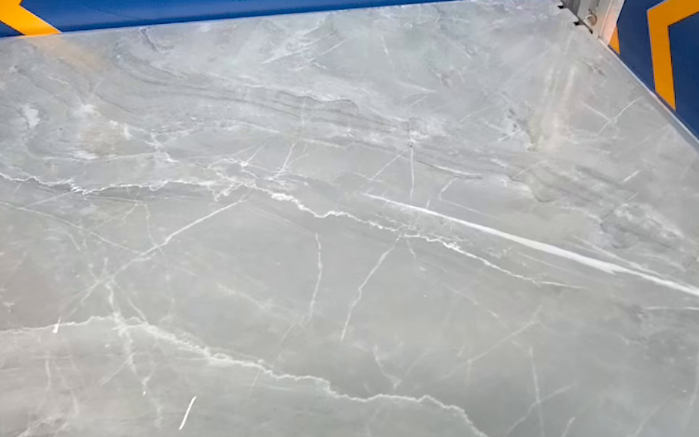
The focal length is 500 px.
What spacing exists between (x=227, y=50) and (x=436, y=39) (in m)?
0.15

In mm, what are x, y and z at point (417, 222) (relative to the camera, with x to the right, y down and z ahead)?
(34, 2, 248)

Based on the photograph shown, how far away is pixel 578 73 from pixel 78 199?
313mm

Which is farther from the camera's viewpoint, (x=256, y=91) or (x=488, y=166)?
(x=256, y=91)

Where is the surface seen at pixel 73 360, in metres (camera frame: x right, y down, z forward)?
(-0.108, 0.053, 0.201)

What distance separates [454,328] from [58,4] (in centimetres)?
39.4

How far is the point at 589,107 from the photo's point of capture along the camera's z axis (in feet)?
1.02

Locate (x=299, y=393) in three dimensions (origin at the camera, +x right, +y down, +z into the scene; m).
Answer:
(-0.019, 0.062, 0.189)

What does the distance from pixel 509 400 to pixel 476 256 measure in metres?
0.07

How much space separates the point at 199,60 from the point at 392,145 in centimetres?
15.6

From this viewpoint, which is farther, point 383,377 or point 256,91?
point 256,91

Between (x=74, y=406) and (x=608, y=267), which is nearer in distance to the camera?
(x=74, y=406)

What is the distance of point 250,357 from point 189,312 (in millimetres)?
35

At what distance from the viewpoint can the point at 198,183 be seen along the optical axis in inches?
10.57

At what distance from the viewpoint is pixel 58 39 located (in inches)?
14.70

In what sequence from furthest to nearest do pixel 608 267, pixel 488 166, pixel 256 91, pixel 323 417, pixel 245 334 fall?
pixel 256 91 → pixel 488 166 → pixel 608 267 → pixel 245 334 → pixel 323 417

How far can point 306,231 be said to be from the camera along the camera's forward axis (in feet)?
0.80

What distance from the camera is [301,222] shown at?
0.25 metres

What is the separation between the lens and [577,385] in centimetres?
19.0

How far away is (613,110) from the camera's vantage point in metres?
0.31

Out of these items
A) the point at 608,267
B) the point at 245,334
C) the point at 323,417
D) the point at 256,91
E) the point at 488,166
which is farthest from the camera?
the point at 256,91

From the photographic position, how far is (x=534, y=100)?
12.44 inches

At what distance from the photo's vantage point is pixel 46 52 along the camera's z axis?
0.36 metres
